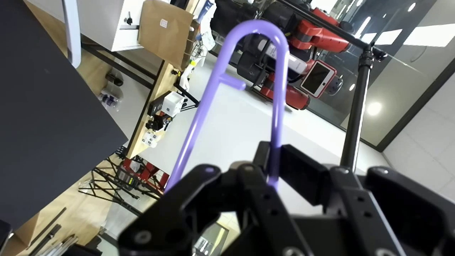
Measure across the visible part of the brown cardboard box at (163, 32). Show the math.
True size ≈ 29.1 cm
Edges: (139, 24), (192, 43)
Size in pixels = √((192 − 139)² + (43 − 24)²) = 56 px
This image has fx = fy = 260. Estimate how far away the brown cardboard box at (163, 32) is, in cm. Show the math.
Depth = focal length × true size / size in pixels = 260 × 29.1 / 56 = 135.1 cm
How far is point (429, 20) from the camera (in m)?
3.065
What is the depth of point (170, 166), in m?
2.475
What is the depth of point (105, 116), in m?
0.925
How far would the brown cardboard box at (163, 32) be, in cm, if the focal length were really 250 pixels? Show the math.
Depth = focal length × true size / size in pixels = 250 × 29.1 / 56 = 129.9 cm
